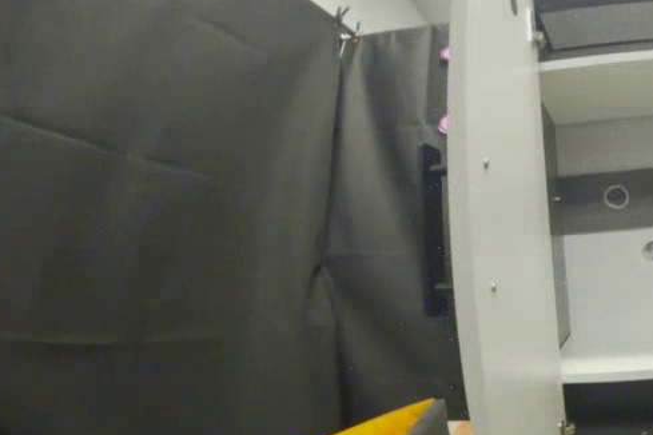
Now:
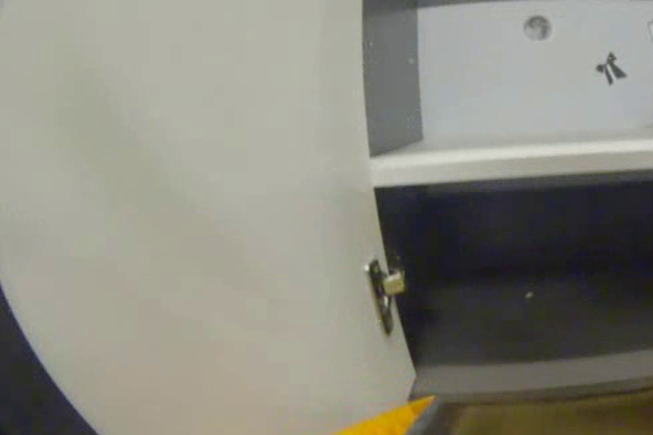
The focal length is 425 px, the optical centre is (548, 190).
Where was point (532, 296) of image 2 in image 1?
out of view
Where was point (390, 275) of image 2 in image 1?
[568, 426]
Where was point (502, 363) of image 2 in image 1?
out of view
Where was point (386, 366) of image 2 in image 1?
out of view
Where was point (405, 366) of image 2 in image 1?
out of view
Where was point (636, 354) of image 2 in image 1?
out of view
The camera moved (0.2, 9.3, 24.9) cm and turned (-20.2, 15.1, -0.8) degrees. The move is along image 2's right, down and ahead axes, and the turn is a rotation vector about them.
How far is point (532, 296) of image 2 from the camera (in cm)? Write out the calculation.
Match in image 1: out of view, so can't triangulate
Estimated depth ≈ 46.7 cm
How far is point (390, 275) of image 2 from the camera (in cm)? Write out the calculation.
Match in image 1: (568, 426)
Lens distortion: too large to triangulate
Estimated depth ≈ 30.4 cm
